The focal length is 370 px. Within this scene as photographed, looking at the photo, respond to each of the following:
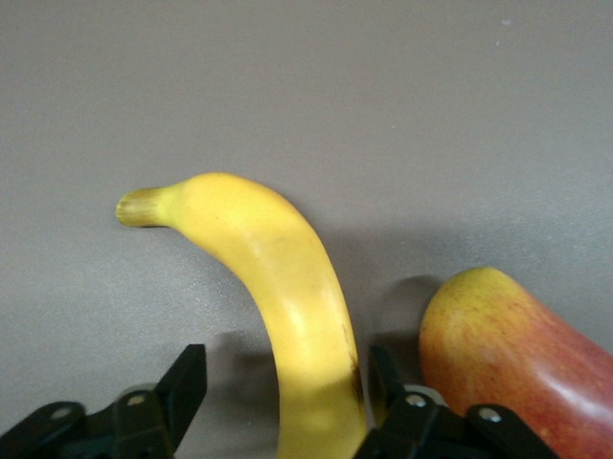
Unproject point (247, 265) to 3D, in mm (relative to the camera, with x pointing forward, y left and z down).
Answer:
(150, 25, 13)

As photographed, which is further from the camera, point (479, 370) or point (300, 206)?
point (300, 206)

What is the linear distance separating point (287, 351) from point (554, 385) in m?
0.09

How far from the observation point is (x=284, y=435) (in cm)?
14.1

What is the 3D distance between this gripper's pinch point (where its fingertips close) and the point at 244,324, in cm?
3.1

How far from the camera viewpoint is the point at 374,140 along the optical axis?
18.8 centimetres

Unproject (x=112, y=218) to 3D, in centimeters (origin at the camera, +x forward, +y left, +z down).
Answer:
(18.3, 9.8, -0.8)

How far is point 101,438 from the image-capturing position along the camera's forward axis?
0.334 ft

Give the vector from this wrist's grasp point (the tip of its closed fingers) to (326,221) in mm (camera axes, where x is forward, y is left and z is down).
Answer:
(19, -18, -68)

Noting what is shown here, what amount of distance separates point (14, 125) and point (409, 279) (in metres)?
0.21

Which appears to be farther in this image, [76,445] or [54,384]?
[54,384]

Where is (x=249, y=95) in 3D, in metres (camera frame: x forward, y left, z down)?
(0.190, 0.031, -0.071)

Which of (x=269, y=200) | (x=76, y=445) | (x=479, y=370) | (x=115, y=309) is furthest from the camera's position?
(x=115, y=309)

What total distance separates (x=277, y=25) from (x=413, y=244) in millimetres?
134

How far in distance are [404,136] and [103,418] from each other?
0.17 m

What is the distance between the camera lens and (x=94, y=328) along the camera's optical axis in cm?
17.6

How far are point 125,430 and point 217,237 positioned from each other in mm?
79

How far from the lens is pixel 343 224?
18.3 centimetres

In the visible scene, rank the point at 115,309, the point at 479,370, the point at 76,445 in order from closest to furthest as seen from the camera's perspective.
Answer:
1. the point at 76,445
2. the point at 479,370
3. the point at 115,309

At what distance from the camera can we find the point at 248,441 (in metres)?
0.17

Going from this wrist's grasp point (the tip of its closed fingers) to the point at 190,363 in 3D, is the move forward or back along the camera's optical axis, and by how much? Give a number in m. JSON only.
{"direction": "back", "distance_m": 0.025}

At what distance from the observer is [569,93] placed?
19.1 cm

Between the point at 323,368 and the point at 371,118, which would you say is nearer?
the point at 323,368

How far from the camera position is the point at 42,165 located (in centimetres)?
18.5

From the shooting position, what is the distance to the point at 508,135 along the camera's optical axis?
188 millimetres

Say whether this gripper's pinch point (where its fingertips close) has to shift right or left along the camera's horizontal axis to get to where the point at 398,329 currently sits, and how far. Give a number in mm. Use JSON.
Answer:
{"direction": "right", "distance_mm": 53}
